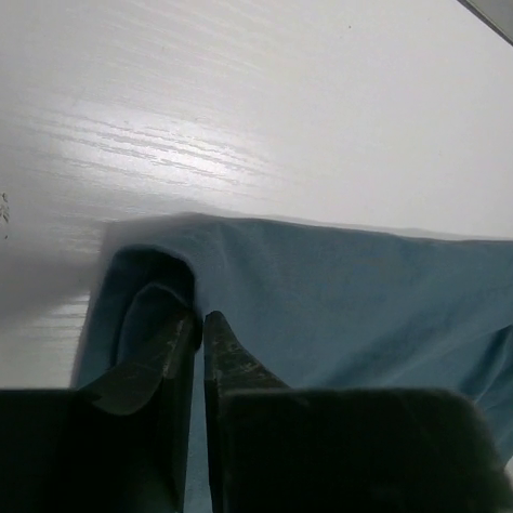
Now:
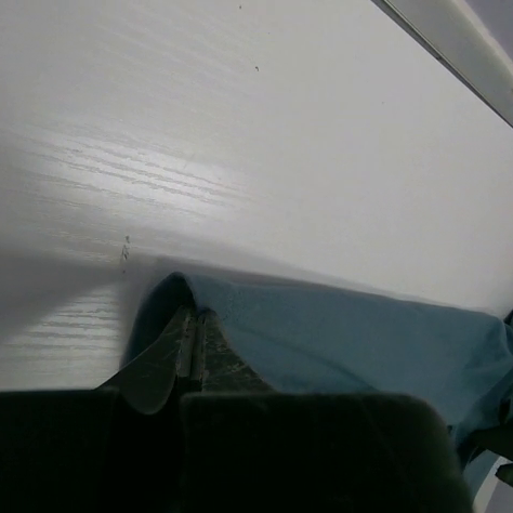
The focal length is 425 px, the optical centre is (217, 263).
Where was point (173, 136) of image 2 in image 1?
[48, 69]
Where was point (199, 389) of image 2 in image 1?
on the gripper
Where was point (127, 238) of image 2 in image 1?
[1, 197]
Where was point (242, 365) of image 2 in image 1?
on the gripper
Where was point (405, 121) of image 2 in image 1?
[381, 52]
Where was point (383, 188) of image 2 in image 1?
[357, 135]
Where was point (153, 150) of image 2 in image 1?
[20, 87]
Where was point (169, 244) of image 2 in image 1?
[63, 203]
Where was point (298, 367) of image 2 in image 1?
[256, 345]
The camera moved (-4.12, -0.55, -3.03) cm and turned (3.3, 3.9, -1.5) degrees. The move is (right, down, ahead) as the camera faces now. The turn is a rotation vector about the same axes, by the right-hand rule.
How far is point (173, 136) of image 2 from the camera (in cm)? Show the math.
In image 1: (48, 69)
Lens distortion: small
With the camera's turn undone = (48, 69) rotated by (-3.3, -3.9, 1.5) degrees = (23, 88)
Shift in x = 23 − 173 = -150 px
Pixels from centre = 23 − 217 = -194 px
Depth = (focal length × move right − pixels from centre × move ahead) ÷ shift = (425 × (-4.12) − (-194) × (-3.03)) ÷ (-150) = (-1751 − 587.82) ÷ (-150) = -2338.82 ÷ (-150) = 15.6 cm
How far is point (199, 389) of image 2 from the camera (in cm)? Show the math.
In image 1: it moves with the camera, so can't triangulate
Estimated depth ≈ 7.7 cm
